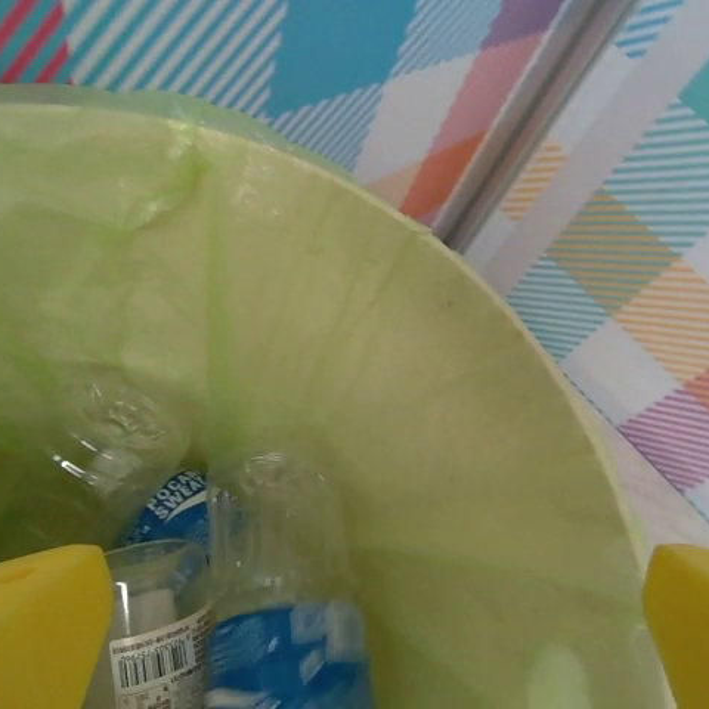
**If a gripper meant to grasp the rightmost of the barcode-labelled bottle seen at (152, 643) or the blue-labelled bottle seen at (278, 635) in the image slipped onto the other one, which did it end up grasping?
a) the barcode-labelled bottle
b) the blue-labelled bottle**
a

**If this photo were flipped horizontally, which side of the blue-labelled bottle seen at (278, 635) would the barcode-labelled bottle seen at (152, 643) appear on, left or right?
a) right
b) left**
a

